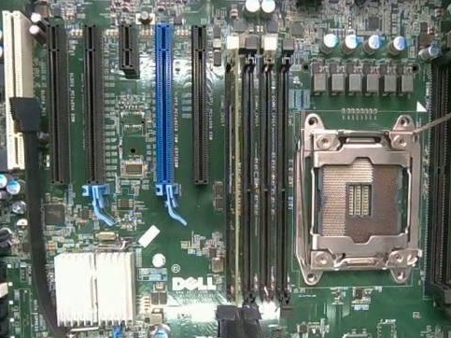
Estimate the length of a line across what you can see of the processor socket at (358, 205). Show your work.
Actual span ~ 8.3 cm
Edge pixels: (358, 131), (358, 269)
Span in the image = 269 - 131 = 138 px
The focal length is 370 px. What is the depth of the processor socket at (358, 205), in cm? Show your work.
Depth = focal length * actual span / span in the image = 370 * 8.3 / 138 = 22.3 cm
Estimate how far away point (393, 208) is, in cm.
22.3
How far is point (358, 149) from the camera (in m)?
0.22
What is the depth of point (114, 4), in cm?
21.3
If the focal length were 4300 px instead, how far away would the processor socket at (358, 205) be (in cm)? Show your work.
Depth = focal length * actual span / span in the image = 4300 * 8.3 / 138 = 258.6 cm
